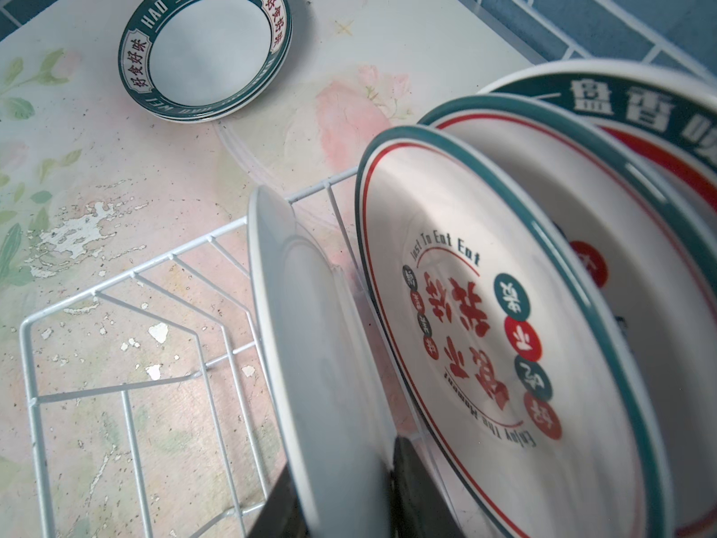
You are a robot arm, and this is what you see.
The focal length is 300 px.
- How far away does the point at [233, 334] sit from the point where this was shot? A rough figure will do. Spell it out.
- Two hundred eighty-four millimetres
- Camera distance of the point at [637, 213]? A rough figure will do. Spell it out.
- Eighty-nine millimetres
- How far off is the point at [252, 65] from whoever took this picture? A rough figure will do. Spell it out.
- Three hundred sixty-six millimetres
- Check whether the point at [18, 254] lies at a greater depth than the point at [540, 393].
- Yes
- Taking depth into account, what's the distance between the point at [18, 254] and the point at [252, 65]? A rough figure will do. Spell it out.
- Three hundred thirty-five millimetres
